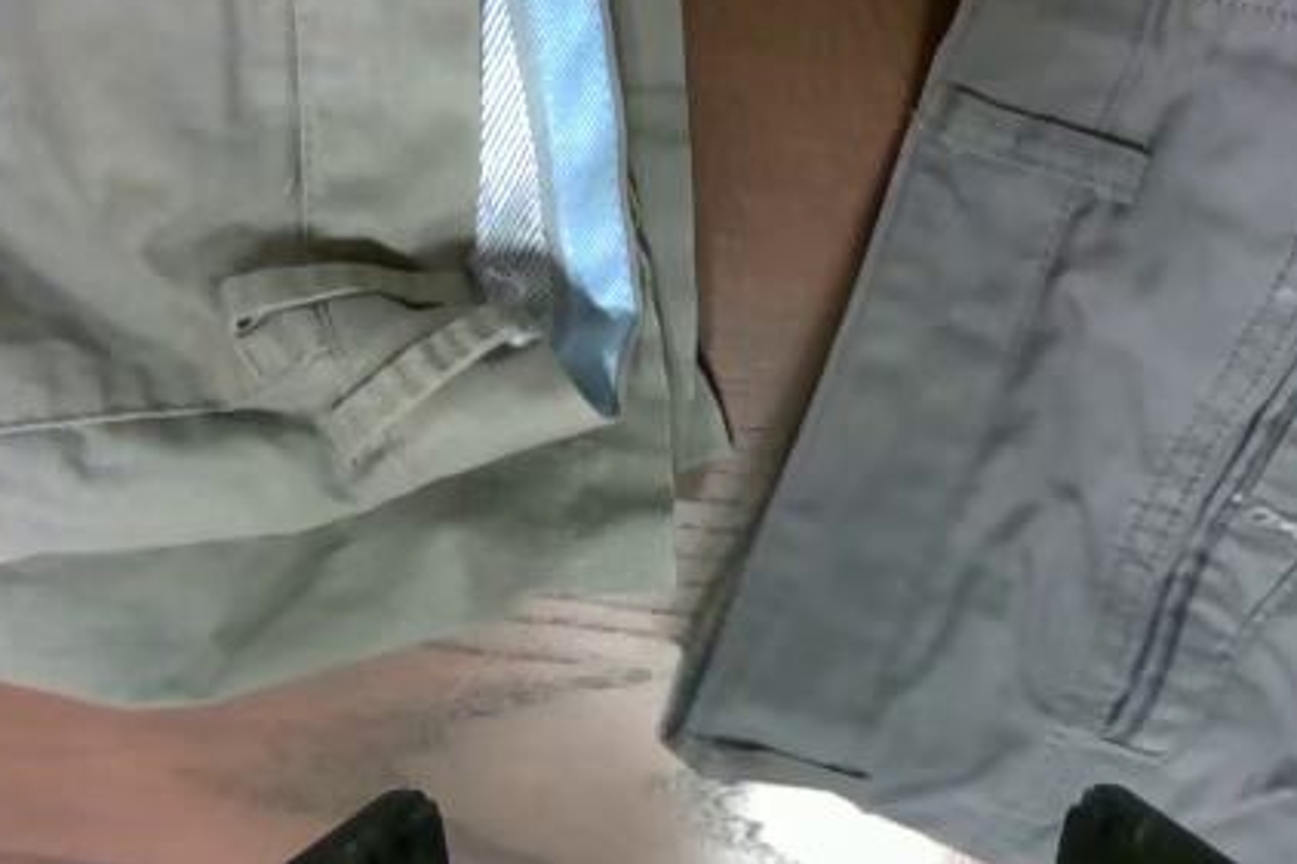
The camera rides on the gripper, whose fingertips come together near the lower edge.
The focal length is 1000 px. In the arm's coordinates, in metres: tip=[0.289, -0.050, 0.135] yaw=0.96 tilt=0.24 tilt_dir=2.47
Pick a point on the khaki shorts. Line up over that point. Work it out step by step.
Khaki shorts: pixel (106, 302)
Going straight down, the gripper lands at: (743, 494)
Offset right in the image: about -0.130 m
Offset up in the image: about 0.046 m
Image right, in the arm's axes = (cos(yaw), sin(yaw)) = (cos(0.96), sin(0.96)) = (0.574, 0.819)
Image up, in the arm's axes = (-sin(yaw), cos(yaw)) = (-0.819, 0.574)
Move = offset right * image right + offset up * image up = -0.130 * (0.574, 0.819) + 0.046 * (-0.819, 0.574) = (-0.112, -0.080) m
Target = tip + move = (0.289, -0.050) + (-0.112, -0.080) = (0.177, -0.130) m
Length of the move = sqrt((-0.112)^2 + (-0.080)^2) = 0.138 m
Lined up already (within 0.02 m)? 0.138 >= 0.02, so no
